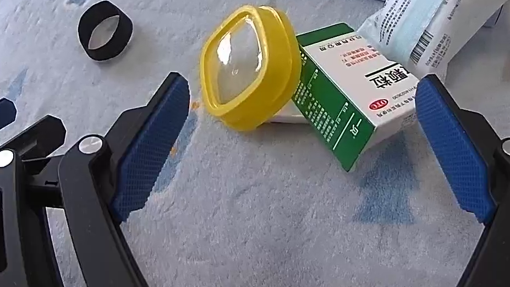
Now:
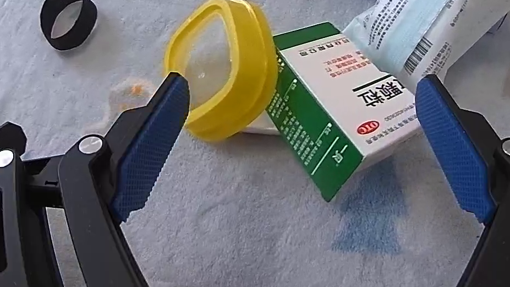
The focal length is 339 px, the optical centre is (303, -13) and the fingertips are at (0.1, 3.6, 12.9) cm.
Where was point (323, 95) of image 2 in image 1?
[341, 80]
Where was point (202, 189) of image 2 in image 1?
[236, 174]
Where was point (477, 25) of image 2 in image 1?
[473, 18]
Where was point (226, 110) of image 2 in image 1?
[256, 102]
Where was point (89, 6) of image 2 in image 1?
[125, 20]
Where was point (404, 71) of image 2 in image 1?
[410, 61]
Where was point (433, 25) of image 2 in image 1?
[432, 19]
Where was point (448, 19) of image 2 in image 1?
[445, 14]
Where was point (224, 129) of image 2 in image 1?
[254, 119]
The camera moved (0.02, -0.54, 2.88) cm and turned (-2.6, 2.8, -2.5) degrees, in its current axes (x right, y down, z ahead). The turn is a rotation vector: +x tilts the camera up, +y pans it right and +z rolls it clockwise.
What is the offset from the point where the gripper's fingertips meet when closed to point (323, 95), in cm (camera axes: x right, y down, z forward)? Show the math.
In image 1: (341, 80)
Lens distortion: small
With the camera's turn undone = (341, 80) rotated by (2.6, -2.8, 2.5) degrees = (320, 65)
Parallax in y = 65 - 95 = -30 px
Pixels from centre = 65 - (-13) = 78 px
Depth = (focal length · move down - pixels from centre · move ahead) / parallax = (339 · (-0.54) - 78 · 2.88) / (-30) = (-183.06 - 224.64) / (-30) = -407.7 / (-30) = 13.6 cm
Right of the camera ≈ 0.8 cm
Down from the camera ≈ 4.5 cm
From the fingertips = (right, down, depth) - fingertips = (0.8, 4.5, 13.6) - (0.1, 3.6, 12.9) = (0.7, 0.9, 0.7) cm
Between the fingers? yes
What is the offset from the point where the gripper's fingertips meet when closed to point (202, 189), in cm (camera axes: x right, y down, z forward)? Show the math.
In image 1: (236, 174)
Lens distortion: too large to triangulate
Depth ≈ 14.6 cm
Right of the camera ≈ -5.2 cm
Down from the camera ≈ 10.4 cm
From the fingertips = (right, down, depth) - fingertips = (-5.2, 10.4, 14.6) - (0.1, 3.6, 12.9) = (-5.3, 6.8, 1.7) cm
Between the fingers? no
